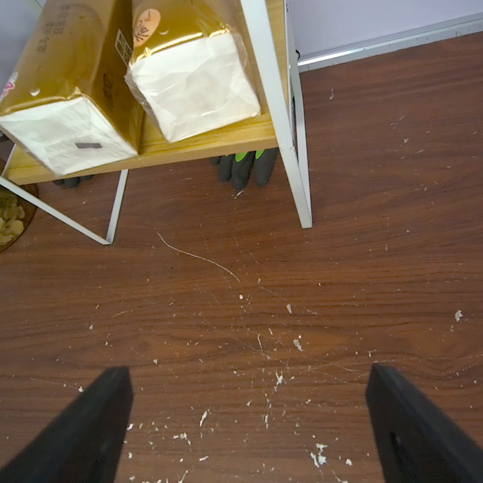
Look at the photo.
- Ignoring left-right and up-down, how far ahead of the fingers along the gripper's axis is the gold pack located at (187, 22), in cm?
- 16.7 cm in the pointing direction.
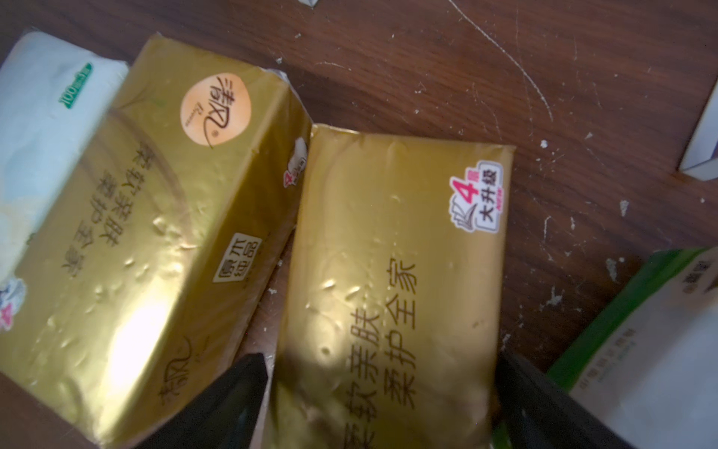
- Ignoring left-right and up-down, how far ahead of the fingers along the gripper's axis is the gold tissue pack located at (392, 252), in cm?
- 1.4 cm in the pointing direction.
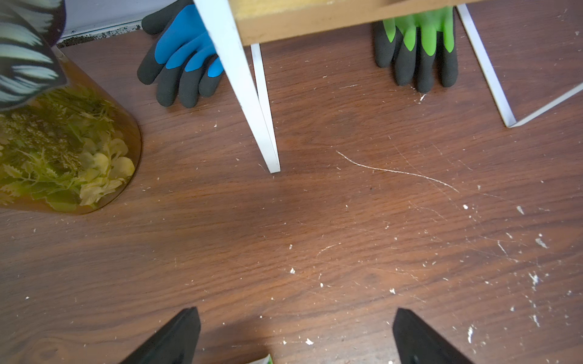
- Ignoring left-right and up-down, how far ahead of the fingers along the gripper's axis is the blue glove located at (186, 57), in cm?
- 23.6 cm in the pointing direction.
